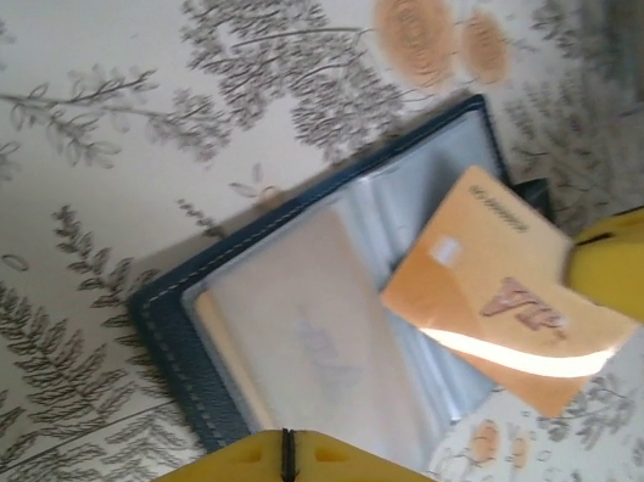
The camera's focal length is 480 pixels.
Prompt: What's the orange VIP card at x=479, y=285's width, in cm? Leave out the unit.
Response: 5.4

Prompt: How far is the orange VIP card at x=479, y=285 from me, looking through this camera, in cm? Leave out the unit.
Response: 16.0

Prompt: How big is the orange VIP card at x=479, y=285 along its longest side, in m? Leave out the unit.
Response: 0.079

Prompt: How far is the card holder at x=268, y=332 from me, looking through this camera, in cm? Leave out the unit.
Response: 13.2

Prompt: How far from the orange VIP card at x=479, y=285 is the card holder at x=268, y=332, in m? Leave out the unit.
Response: 0.077

